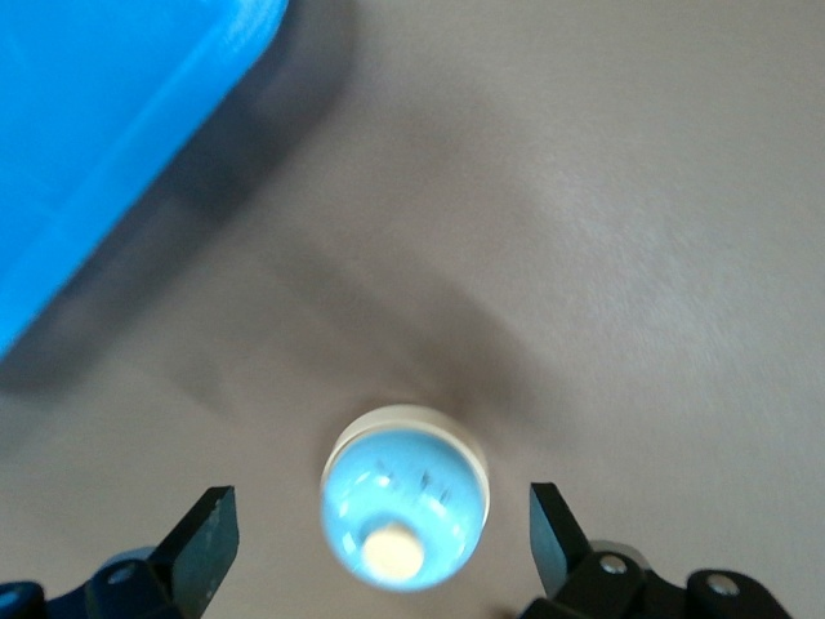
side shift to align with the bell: 0.8 cm right
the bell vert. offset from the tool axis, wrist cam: 0.4 cm down
